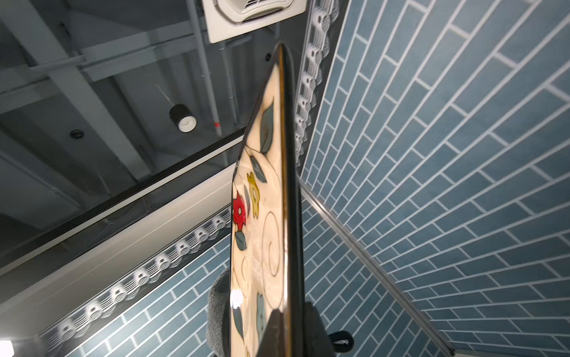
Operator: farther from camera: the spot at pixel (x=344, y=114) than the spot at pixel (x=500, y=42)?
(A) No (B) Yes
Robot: B
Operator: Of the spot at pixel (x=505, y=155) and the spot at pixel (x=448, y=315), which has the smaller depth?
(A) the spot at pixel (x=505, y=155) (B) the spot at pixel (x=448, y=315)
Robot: A
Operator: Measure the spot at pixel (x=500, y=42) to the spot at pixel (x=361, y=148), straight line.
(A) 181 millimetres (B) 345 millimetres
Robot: B
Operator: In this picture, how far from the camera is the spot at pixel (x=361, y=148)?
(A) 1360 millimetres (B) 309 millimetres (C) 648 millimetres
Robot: C
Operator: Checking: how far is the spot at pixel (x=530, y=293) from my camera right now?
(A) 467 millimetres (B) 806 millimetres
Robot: A
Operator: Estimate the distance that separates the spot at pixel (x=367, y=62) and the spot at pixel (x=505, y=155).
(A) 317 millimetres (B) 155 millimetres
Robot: A
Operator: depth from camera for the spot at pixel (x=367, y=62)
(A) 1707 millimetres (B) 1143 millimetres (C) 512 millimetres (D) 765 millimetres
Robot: C
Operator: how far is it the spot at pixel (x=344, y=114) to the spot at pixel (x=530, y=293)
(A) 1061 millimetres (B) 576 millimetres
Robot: B
